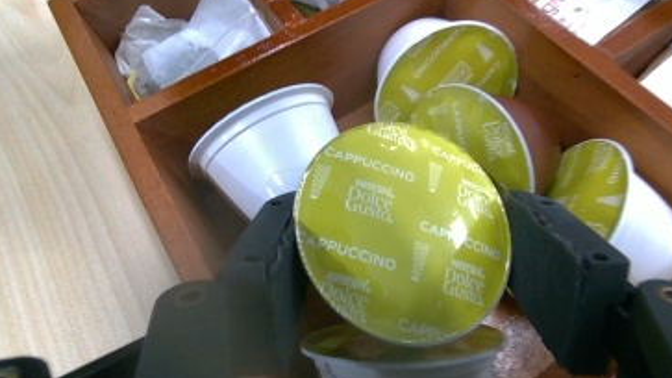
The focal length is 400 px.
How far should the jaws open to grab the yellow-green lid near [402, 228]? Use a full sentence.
Width-wise, the yellow-green lid near [402, 228] comes in at 44 mm.

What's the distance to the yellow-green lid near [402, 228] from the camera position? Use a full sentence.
Measured from the camera, the yellow-green lid near [402, 228] is 75 mm away.

